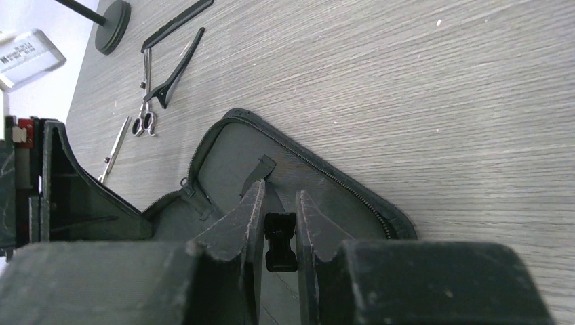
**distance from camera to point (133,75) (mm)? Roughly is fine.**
Looks like 464 millimetres.

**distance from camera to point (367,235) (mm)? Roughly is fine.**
Looks like 178 millimetres.

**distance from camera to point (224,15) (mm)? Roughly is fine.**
Looks like 343 millimetres.

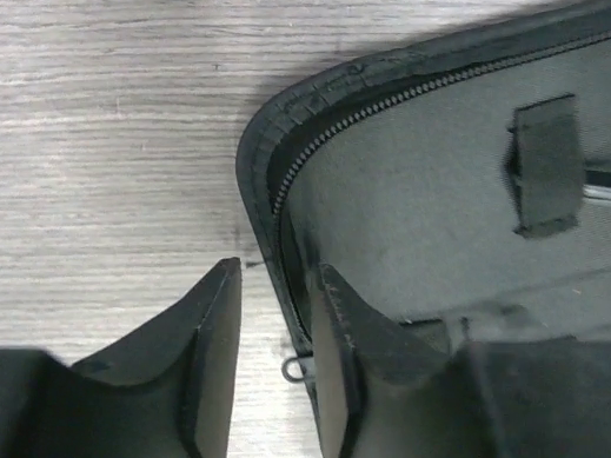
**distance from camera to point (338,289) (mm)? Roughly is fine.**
Looks like 118 millimetres.

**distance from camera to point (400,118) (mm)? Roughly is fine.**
Looks like 137 millimetres.

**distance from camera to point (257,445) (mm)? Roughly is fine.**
Looks like 205 millimetres.

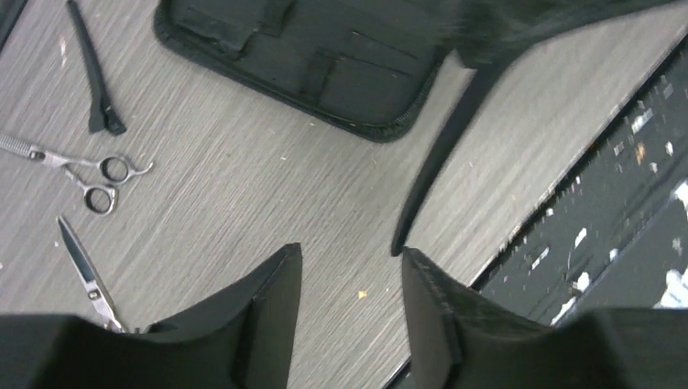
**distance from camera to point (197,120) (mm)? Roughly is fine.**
Looks like 320 millimetres.

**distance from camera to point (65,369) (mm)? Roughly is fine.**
Looks like 35 millimetres.

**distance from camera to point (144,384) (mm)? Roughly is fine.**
Looks like 47 millimetres.

